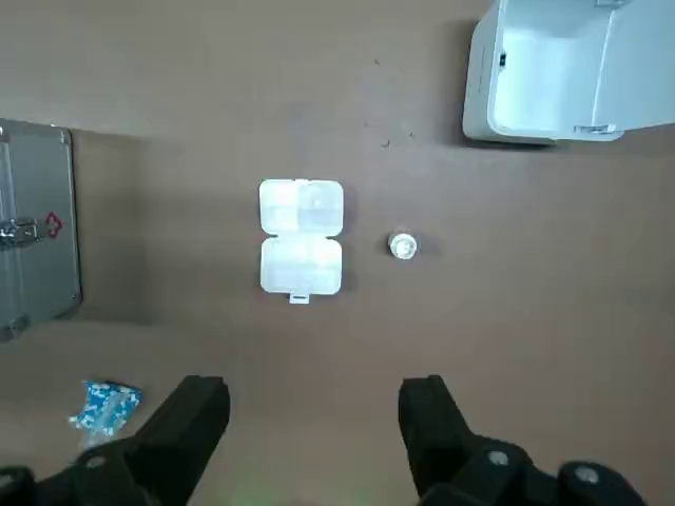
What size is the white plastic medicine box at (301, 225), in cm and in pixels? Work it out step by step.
Real size ≈ 16.4 cm
Endpoints: (301, 179), (301, 303)
Size in the image = 303 − 179 = 124 px
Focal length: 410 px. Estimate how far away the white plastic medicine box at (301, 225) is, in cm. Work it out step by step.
Depth = focal length × real size / size in the image = 410 × 16.4 / 124 = 54.2 cm
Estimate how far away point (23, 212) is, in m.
0.463
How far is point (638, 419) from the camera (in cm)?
61.7
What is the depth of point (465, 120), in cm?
50.9
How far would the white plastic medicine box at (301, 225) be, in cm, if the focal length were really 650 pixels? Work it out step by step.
Depth = focal length × real size / size in the image = 650 × 16.4 / 124 = 86.0 cm
